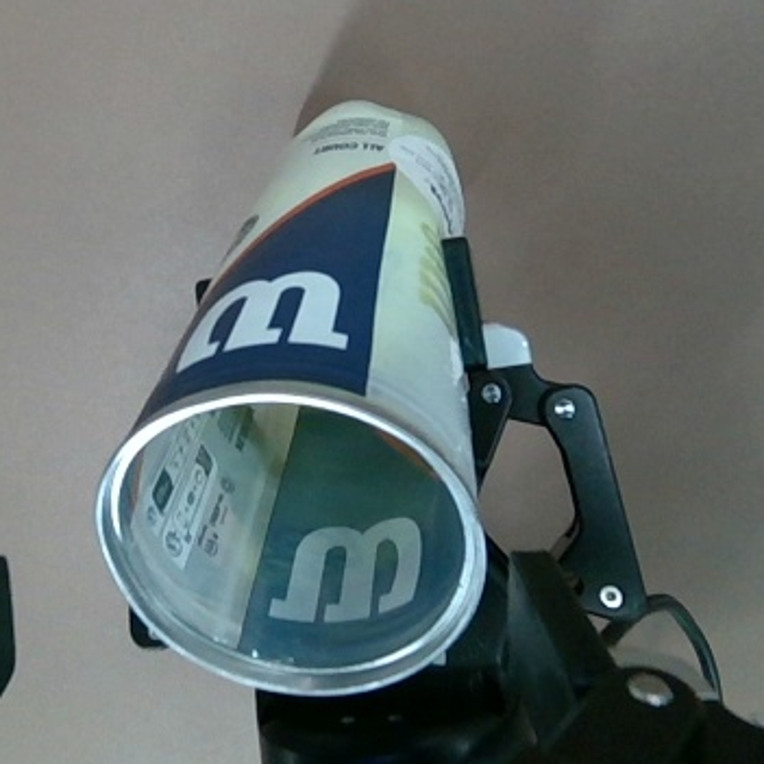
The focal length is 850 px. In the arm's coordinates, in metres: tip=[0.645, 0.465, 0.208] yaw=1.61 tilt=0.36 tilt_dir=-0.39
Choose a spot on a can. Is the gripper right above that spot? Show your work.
Can: at (290, 527)
Spot straight below the gripper: (298, 428)
Gap right in the image ≈ 0.003 m
Gap up in the image ≈ -0.010 m
Image right, in the arm's axes = (cos(yaw), sin(yaw)) = (cos(1.61), sin(1.61)) = (-0.039, 0.999)
Image up, in the arm's axes = (-sin(yaw), cos(yaw)) = (-0.999, -0.039)
Move = gap right × image right + gap up × image up = 0.003 × (-0.039, 0.999) + (-0.010) × (-0.999, -0.039) = (0.010, 0.003) m
Target = tip + move = (0.645, 0.465) + (0.010, 0.003) = (0.655, 0.468) m
Length of the move = √(0.010² + 0.003²) = 0.010 m
Lined up (within 0.02 m)? 0.010 < 0.02, so yes
